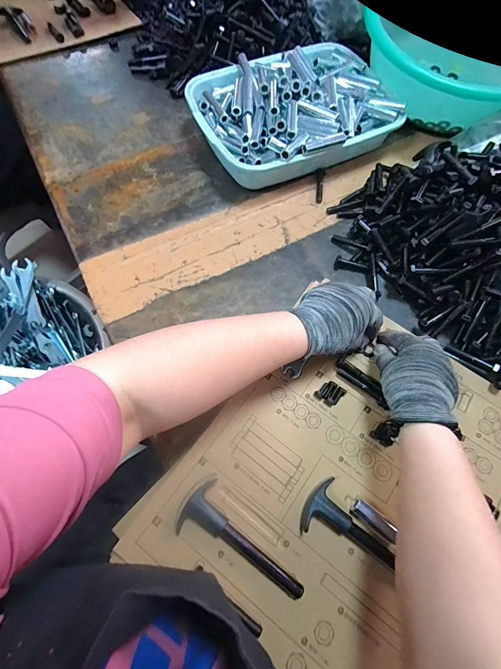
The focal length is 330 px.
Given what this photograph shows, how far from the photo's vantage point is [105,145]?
567mm

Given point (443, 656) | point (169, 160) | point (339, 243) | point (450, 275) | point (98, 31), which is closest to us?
point (443, 656)

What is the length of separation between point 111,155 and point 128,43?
36.1 centimetres

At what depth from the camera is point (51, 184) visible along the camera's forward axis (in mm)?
526

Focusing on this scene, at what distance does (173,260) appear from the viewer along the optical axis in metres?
0.469

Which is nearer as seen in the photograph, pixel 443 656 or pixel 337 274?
pixel 443 656

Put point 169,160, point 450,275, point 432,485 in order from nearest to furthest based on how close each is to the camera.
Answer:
point 432,485
point 450,275
point 169,160

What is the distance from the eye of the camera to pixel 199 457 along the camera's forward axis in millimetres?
345

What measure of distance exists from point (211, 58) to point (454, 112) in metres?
0.448

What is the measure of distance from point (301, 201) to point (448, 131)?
0.295 metres

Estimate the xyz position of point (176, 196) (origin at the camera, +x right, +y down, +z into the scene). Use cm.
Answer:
(-11.6, -21.9, 52.2)

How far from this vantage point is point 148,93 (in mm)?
638

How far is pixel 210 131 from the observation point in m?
0.500

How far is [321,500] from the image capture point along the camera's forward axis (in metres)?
0.321

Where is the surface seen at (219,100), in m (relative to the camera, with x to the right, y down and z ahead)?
(-0.050, -0.377, 0.532)

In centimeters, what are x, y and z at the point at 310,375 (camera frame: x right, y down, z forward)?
(7.1, 4.8, 38.7)

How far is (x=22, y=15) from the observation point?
71.4cm

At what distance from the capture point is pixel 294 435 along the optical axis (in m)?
0.360

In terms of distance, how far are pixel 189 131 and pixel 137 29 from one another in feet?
1.207

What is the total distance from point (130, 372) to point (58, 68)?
30.54 inches

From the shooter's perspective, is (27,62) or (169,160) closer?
(169,160)

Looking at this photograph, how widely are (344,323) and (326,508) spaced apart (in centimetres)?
18.0

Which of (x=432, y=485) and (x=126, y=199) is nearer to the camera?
(x=432, y=485)
